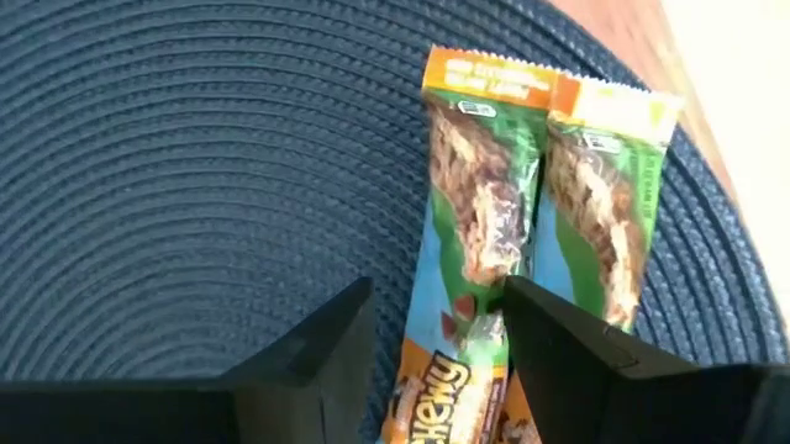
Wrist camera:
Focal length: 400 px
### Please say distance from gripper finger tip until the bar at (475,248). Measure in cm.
1.5 cm

